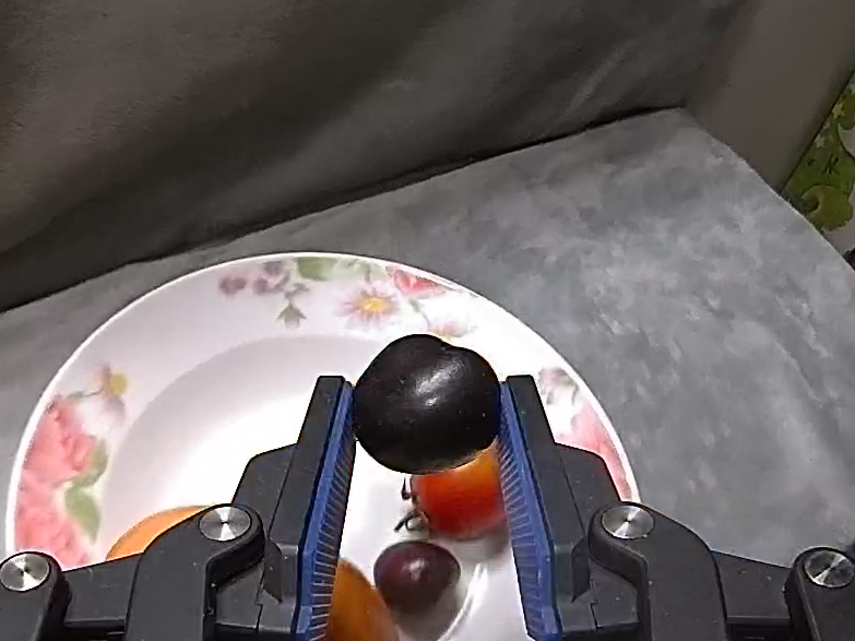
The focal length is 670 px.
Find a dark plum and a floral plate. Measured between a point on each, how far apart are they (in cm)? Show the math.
Dark plum: pixel (426, 413), depth ≈ 11.2 cm
Floral plate: pixel (134, 427), depth ≈ 18.4 cm
Difference in the image plane ≈ 9.3 cm
Depth difference = 18.4 - 11.2 = 7.2 cm
Total distance = sqrt(difference in the image plane^2 + depth difference^2) = sqrt(9.3^2 + 7.2^2) = 11.8 cm
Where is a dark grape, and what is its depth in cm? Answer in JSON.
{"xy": [418, 574], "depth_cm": 16.6}
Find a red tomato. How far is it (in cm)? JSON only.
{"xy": [462, 498], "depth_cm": 17.7}
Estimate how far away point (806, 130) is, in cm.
64.6
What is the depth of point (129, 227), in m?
0.24
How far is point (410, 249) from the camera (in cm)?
28.0
